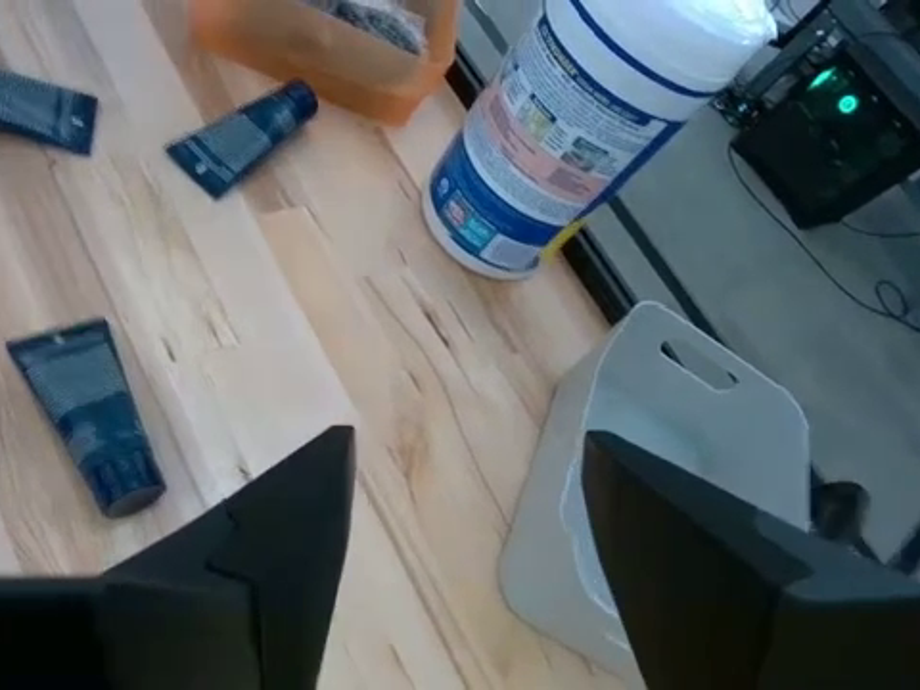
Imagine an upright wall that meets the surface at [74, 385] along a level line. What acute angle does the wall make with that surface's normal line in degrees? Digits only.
17
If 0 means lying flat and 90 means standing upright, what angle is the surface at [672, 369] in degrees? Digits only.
85
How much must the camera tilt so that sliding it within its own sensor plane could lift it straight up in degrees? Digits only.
50
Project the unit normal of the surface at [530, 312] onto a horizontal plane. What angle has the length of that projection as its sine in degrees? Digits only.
0
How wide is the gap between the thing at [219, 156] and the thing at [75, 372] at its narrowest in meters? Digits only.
0.11
